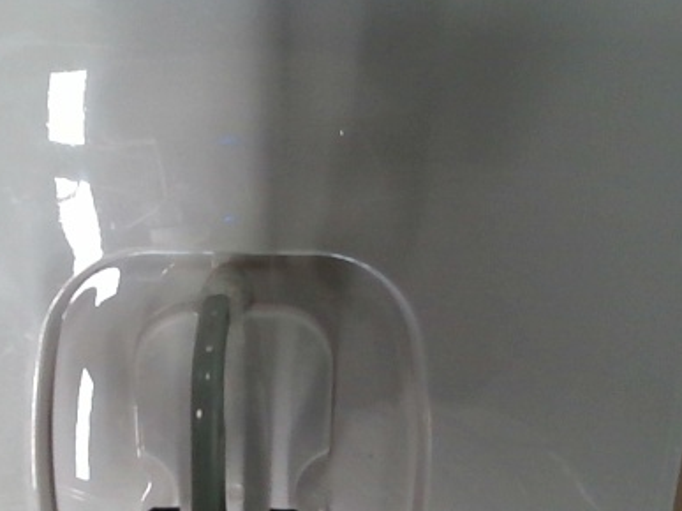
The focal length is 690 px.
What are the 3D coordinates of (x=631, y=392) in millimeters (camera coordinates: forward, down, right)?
(248, 48, 101)

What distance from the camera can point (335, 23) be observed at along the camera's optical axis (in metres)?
0.207

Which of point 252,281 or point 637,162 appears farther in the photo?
point 637,162

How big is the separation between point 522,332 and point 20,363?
16.4 centimetres

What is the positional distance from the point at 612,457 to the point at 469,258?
94mm

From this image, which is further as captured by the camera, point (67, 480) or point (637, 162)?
point (637, 162)

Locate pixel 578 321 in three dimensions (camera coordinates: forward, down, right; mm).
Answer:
(239, 23, 79)

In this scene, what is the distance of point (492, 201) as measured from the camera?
0.226m

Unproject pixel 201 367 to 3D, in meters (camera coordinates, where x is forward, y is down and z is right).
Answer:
(0.174, 0.029, -0.036)

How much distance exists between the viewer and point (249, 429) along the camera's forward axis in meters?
0.201

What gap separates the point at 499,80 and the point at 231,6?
8.4 centimetres

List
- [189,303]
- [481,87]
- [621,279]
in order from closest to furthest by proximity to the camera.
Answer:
[189,303] < [481,87] < [621,279]

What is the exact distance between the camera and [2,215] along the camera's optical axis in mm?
197

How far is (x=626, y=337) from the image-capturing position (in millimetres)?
243

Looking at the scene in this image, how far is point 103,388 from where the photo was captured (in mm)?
202

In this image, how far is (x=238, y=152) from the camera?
211mm

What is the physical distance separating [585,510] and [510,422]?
49mm

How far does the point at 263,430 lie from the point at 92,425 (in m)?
0.055

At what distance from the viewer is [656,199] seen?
9.24 inches

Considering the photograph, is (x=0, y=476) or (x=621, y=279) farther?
(x=621, y=279)

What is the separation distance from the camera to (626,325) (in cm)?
24.2

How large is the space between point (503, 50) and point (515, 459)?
0.136 m

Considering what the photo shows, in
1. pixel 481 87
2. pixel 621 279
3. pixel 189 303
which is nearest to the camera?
pixel 189 303
